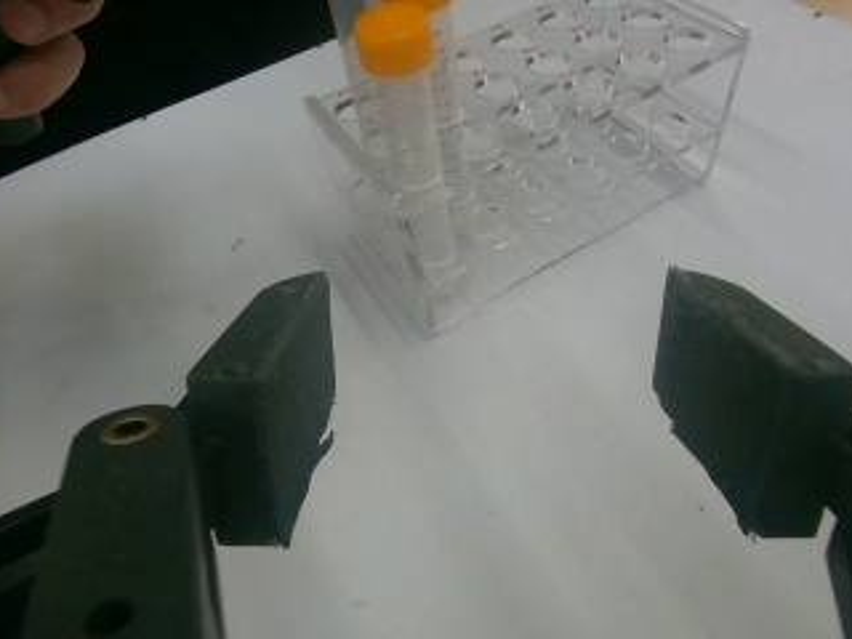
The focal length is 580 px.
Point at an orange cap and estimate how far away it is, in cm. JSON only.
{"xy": [395, 41], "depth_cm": 14.7}
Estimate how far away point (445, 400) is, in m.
0.219
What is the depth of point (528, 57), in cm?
22.9
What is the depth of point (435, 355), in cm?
23.2
